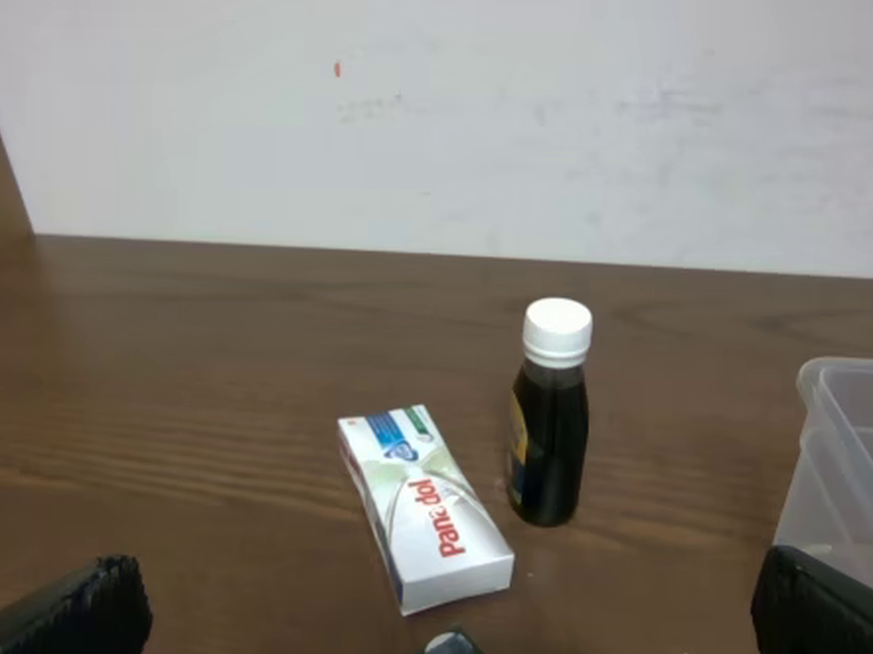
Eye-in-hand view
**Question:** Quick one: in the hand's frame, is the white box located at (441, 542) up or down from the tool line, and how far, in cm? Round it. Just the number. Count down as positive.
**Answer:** 12

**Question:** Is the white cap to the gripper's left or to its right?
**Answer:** right

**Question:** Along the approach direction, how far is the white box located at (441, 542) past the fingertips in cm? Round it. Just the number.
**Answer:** 14

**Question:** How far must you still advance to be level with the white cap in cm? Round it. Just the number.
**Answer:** 18

